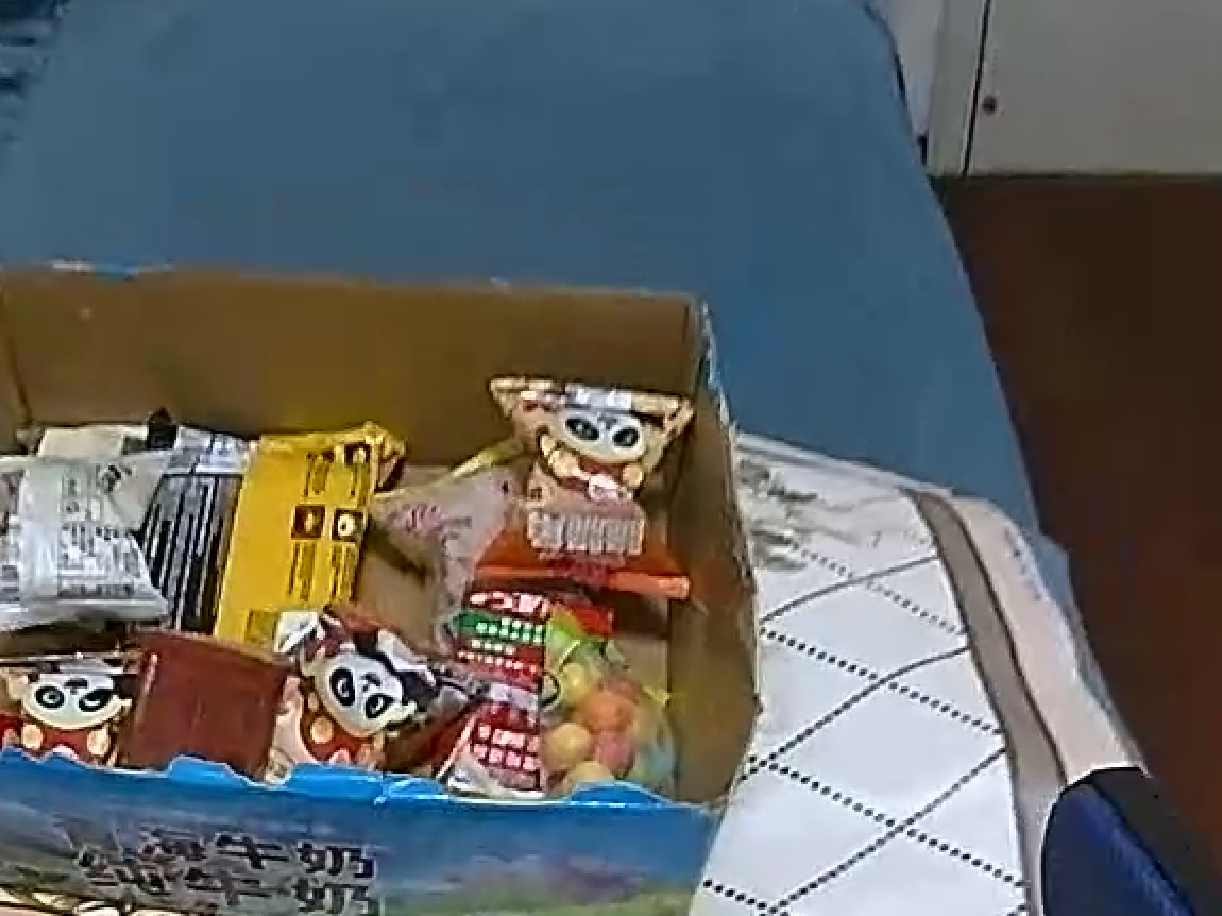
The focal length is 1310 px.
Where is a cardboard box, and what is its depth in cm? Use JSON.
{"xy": [247, 353], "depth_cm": 60.3}
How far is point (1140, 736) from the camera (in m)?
1.357
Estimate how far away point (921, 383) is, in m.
1.154
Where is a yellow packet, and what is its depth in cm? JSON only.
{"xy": [304, 487], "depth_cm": 57.9}
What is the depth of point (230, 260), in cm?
134.6
